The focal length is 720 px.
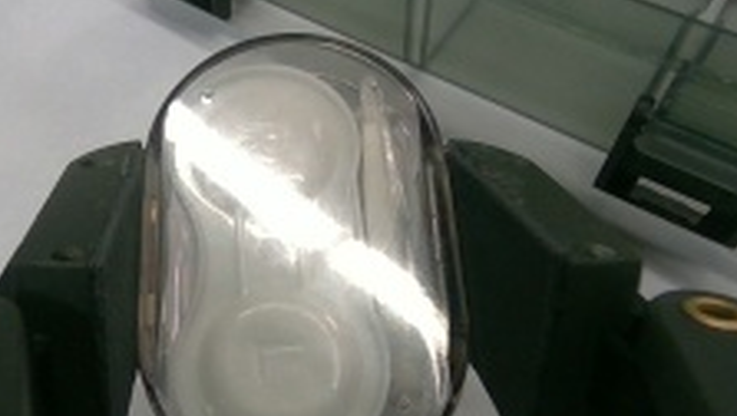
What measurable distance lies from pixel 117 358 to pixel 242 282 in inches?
0.77

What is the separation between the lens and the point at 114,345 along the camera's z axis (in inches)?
3.01

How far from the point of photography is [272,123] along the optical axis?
0.322 ft

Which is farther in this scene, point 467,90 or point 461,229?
point 467,90

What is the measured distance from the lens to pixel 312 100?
0.324 feet

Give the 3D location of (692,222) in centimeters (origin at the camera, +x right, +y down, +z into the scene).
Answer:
(5.7, 0.3, 14.1)

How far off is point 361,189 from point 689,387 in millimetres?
45

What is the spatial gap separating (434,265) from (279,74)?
1.34 inches

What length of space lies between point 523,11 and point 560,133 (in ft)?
0.112

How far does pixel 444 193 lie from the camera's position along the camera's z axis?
10.2cm

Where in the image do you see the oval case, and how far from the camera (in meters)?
[295,265], 0.092 meters

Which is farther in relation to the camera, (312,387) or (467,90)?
(467,90)

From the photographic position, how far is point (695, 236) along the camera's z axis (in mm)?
149

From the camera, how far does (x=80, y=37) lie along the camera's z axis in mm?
174

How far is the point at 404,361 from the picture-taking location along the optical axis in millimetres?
91

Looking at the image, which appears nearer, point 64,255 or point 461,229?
point 64,255

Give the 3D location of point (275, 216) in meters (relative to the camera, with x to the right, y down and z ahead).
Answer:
(-0.012, 0.001, 0.094)

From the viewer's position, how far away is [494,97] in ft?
0.524
